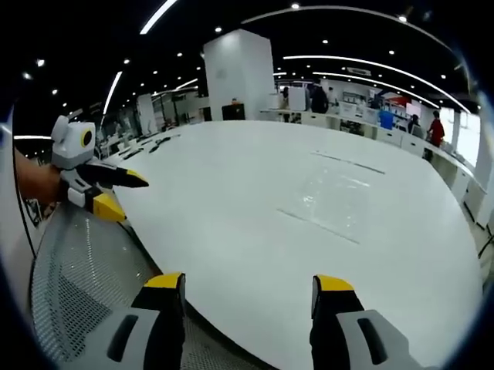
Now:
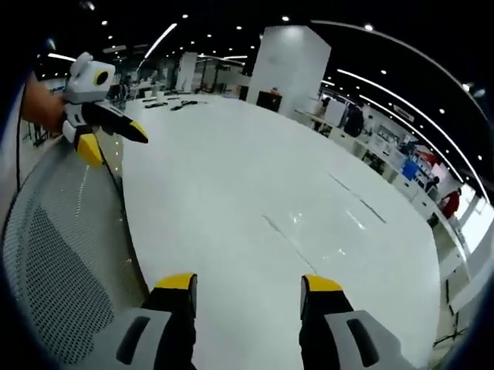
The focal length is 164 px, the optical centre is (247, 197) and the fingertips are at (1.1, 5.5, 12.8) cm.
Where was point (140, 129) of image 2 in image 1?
[137, 175]
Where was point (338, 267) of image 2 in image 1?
[360, 226]
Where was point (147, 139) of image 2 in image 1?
[146, 183]
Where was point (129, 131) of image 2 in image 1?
[128, 180]
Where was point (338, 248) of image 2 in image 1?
[353, 211]
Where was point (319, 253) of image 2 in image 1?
[342, 222]
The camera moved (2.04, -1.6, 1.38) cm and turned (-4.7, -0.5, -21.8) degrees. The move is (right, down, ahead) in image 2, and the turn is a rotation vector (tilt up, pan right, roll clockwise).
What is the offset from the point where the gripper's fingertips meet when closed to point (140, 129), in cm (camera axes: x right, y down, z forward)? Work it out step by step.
Match in image 1: (137, 175)
Lens distortion: too large to triangulate
Estimated depth ≈ 20.7 cm
Right of the camera ≈ -17.5 cm
Down from the camera ≈ -11.2 cm
Offset = (right, down, depth) - fingertips = (-17.5, -11.2, 20.7) - (1.1, 5.5, 12.8) = (-18.6, -16.7, 7.9) cm
Between the fingers? no
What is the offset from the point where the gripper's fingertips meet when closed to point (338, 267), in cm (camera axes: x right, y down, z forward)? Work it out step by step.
Match in image 1: (360, 226)
Lens distortion: large, but it has little effect on this depth
Corrected for the turn = (360, 226) rotated by (4.7, 0.5, 21.8) degrees = (344, 252)
Parallax in y = 252 - 267 = -15 px
Pixels from centre = 252 - 197 = 55 px
Depth = (focal length * move down - pixels from centre * move ahead) / parallax = (164 * (-1.6) - 55 * 1.38) / (-15) = (-262.4 - 75.9) / (-15) = -338.3 / (-15) = 22.6 cm
Right of the camera ≈ 15.3 cm
Down from the camera ≈ 11.8 cm
Offset = (right, down, depth) - fingertips = (15.3, 11.8, 22.6) - (1.1, 5.5, 12.8) = (14.2, 6.3, 9.8) cm
Between the fingers? no
